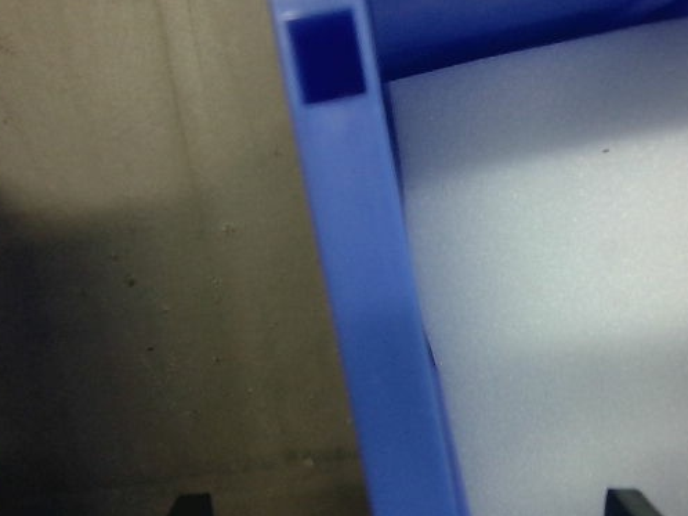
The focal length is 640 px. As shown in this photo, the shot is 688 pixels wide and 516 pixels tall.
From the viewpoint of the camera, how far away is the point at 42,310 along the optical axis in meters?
0.22

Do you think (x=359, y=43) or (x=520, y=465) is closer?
(x=359, y=43)

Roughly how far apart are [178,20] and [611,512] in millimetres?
186

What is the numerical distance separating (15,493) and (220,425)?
0.08m

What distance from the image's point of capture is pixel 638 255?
17.9 cm

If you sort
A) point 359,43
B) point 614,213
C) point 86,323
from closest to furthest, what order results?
point 359,43 < point 614,213 < point 86,323

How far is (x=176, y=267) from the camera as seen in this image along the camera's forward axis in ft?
0.72

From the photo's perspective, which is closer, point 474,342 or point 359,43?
point 359,43

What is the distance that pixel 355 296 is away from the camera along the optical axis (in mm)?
79

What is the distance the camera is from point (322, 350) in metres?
0.22

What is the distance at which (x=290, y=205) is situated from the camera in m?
0.21

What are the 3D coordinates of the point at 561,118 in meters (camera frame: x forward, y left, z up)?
(0.174, -0.059, 0.038)

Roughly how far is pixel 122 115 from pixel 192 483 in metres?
0.13

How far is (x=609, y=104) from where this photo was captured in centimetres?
17.2

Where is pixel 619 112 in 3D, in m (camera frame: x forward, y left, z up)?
(0.172, -0.075, 0.039)

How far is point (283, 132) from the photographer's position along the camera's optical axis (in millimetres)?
210

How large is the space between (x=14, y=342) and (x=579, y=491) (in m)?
0.20

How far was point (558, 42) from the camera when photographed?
177 millimetres

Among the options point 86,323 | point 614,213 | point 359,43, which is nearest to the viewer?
point 359,43

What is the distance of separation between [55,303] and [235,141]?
8.4cm

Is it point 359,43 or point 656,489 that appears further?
point 656,489

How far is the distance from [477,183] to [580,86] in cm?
3.7

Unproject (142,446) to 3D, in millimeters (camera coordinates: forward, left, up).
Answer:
(227, 71, -67)
